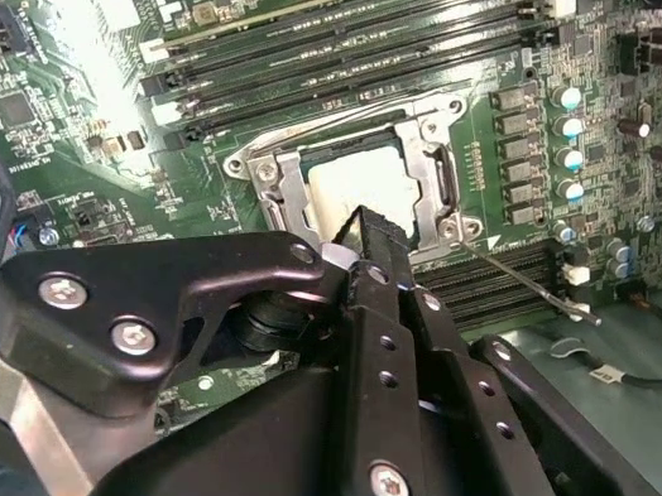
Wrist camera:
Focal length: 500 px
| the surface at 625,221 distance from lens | 23.6 cm. |
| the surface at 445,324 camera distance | 12.3 cm. |
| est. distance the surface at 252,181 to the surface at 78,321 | 15.0 cm. |
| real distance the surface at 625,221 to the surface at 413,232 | 10.5 cm. |
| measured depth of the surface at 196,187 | 21.6 cm. |
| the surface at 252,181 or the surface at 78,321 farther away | The surface at 252,181. |
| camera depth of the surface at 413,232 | 22.5 cm. |
